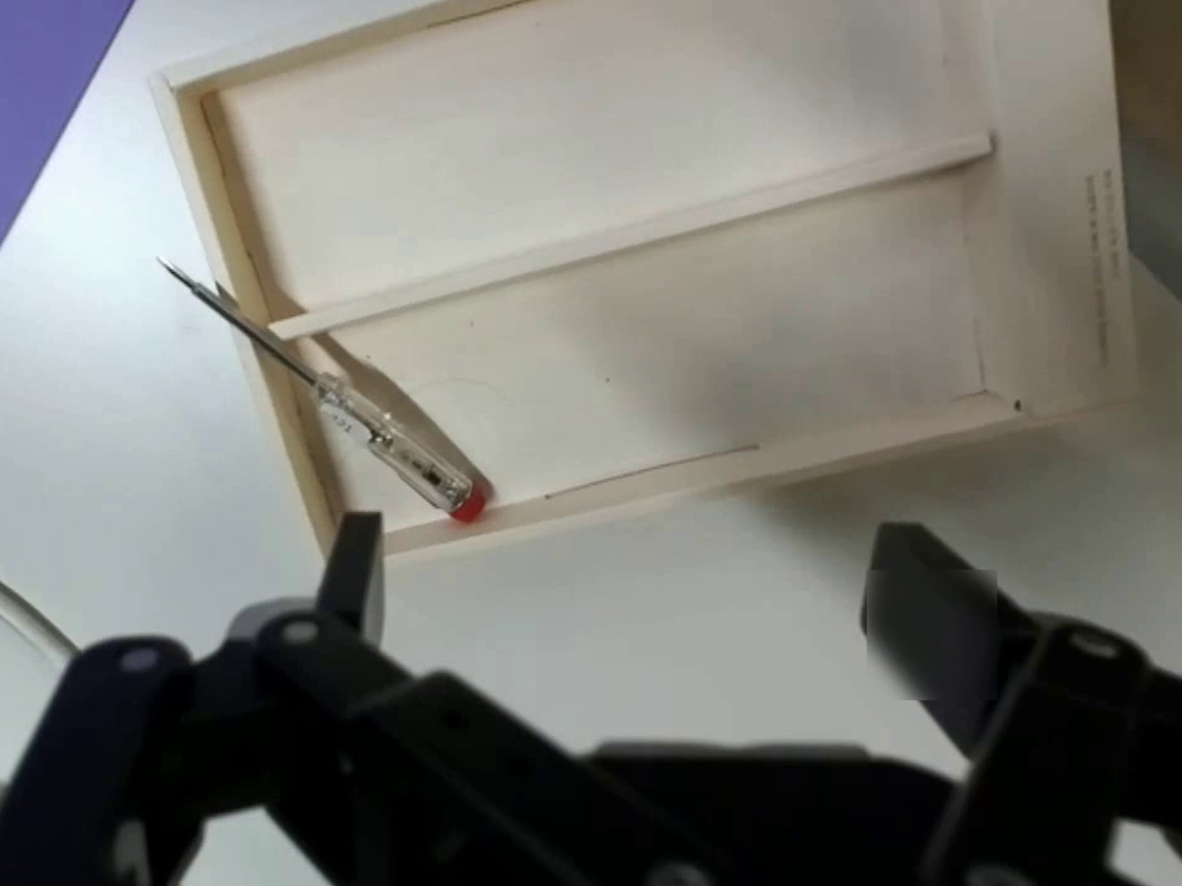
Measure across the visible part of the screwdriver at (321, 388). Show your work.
True size ≈ 14.0 cm
Edges: (157, 259), (479, 513)
Size in pixels = √((479 - 157)² + (513 - 259)²) = 410 px
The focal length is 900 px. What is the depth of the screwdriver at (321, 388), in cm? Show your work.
Distance = focal length · true size / size in pixels = 900 · 14.0 / 410 = 30.7 cm
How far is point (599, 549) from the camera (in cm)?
35.0
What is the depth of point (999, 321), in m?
0.307
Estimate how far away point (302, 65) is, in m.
0.301
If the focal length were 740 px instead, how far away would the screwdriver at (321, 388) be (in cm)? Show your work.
Distance = focal length · true size / size in pixels = 740 · 14.0 / 410 = 25.3 cm
